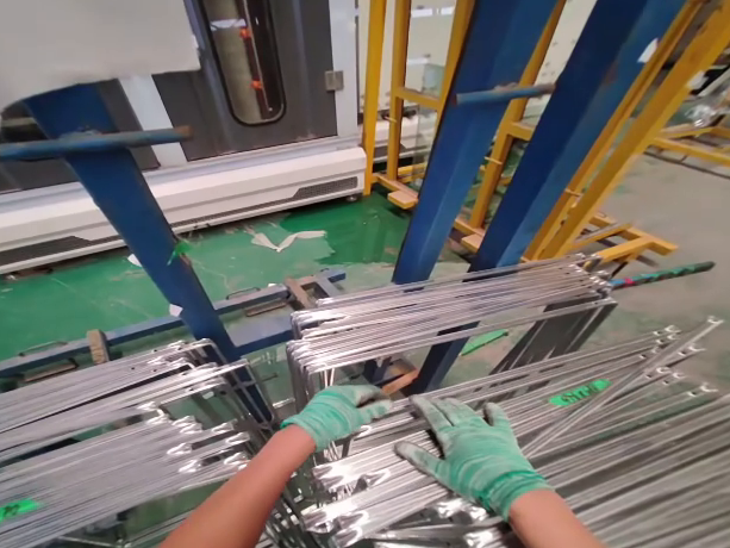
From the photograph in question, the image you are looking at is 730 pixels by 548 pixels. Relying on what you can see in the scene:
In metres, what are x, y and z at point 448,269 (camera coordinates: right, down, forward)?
(0.394, -0.017, 1.900)

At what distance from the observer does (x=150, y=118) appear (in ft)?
5.366

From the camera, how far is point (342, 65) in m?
2.060

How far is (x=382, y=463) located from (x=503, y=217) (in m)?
0.537

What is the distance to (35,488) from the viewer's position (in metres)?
0.351

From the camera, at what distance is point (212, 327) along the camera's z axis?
56.9 centimetres

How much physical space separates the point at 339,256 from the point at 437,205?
1.619 m

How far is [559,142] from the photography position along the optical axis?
557 mm

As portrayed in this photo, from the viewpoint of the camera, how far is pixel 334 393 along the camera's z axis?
42.4 centimetres

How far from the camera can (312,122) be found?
2.213 metres

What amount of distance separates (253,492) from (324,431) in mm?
103

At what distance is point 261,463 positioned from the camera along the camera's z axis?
13.17 inches

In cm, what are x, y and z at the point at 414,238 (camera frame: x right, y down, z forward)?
(8.2, -7.6, 68.4)

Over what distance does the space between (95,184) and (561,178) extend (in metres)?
0.583

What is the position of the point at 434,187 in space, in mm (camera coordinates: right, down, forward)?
(99, -163, 603)

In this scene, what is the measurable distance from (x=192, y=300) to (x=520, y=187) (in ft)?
1.754

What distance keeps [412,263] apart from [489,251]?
0.139 metres

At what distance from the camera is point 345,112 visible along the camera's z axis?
2200 millimetres
